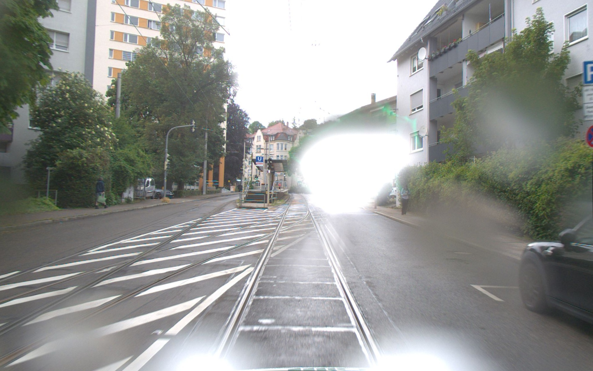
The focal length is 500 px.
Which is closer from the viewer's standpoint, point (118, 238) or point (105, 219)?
point (118, 238)

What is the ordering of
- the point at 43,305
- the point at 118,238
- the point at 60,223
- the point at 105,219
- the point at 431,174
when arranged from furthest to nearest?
the point at 431,174, the point at 105,219, the point at 60,223, the point at 118,238, the point at 43,305

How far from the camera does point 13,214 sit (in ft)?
67.5

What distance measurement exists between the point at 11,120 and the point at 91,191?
8347 mm

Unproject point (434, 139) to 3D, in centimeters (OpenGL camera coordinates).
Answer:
(886, 271, -3324)

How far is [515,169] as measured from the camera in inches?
600

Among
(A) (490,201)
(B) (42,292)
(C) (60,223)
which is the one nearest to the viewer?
(B) (42,292)

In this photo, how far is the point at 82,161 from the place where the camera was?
27555 millimetres

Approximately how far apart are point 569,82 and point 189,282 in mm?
20635

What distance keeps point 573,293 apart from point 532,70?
1714cm

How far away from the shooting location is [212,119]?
5261 centimetres

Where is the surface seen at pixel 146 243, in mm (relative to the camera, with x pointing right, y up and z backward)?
(-4056, -1519, -13078)

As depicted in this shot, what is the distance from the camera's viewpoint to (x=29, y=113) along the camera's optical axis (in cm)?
3392

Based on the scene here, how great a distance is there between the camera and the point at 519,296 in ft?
24.3

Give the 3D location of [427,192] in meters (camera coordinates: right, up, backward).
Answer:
(6.51, -0.47, -25.65)

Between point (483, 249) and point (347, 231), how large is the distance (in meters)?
5.62

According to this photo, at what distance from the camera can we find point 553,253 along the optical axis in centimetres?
631

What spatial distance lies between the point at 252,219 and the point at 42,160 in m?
15.3

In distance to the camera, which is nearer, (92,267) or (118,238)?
(92,267)

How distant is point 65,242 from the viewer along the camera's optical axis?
12.7 meters

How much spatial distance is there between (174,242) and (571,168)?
1031 centimetres

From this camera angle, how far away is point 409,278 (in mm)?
8689
